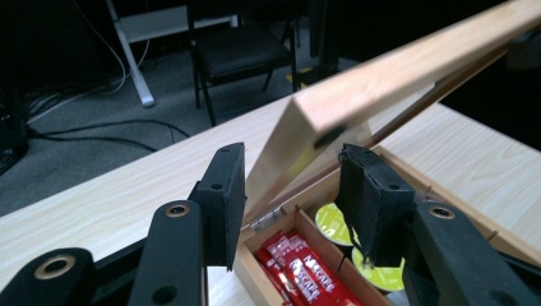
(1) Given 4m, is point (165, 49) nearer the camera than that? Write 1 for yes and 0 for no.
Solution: 1
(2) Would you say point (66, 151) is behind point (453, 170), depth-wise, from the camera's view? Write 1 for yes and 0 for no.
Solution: 1
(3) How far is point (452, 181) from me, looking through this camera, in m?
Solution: approximately 0.41m
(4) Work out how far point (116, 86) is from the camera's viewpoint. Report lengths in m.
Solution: approximately 1.80m
